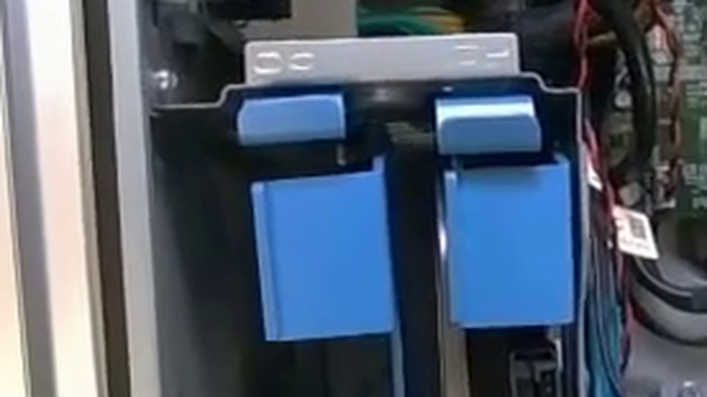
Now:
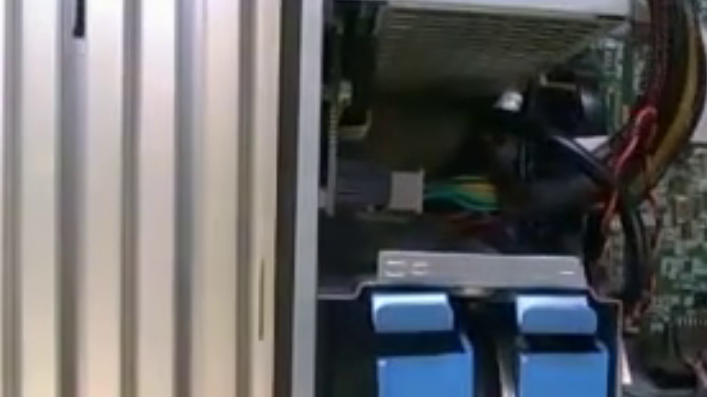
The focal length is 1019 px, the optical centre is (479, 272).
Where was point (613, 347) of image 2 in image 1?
[575, 159]
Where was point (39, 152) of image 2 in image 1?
out of view
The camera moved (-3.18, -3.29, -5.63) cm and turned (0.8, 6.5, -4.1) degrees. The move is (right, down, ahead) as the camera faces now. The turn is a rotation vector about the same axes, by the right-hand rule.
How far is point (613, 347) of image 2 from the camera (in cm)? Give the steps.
In image 1: (575, 159)
Lens distortion: small
Without the rotation = (575, 159) rotated by (-0.8, -6.5, 4.1) degrees = (466, 177)
Disparity in y = 177 - 347 = -170 px
Pixels from centre = 177 - 272 = -95 px
Depth = (focal length * move down - pixels from centre * move ahead) / disparity = (1019 * (-3.29) - (-95) * (-5.63)) / (-170) = (-3352.51 - 534.85) / (-170) = -3887.36 / (-170) = 22.9 cm
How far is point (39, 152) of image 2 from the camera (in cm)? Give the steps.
In image 1: out of view, so can't triangulate
Depth by eye: about 34.7 cm
